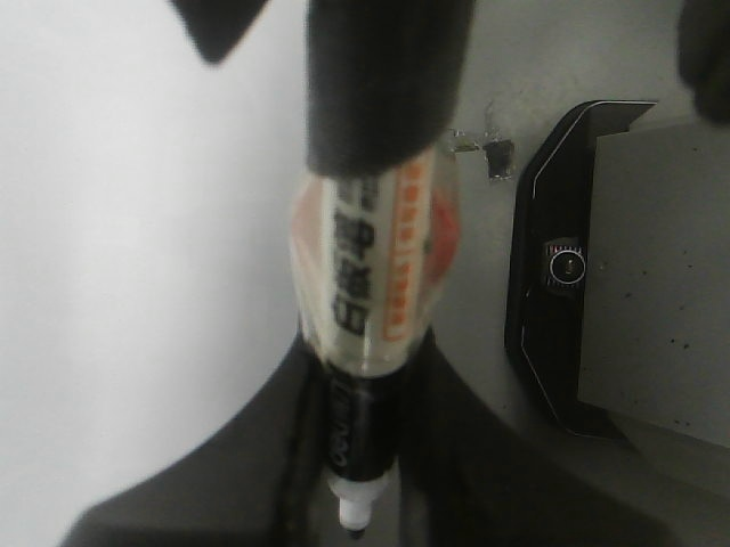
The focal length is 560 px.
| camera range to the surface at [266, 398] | 9 cm |
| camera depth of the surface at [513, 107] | 100 cm |
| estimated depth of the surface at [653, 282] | 64 cm |
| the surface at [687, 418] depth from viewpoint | 56 cm |
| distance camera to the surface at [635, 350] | 66 cm |
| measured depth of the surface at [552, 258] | 84 cm |
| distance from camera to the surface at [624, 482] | 94 cm |
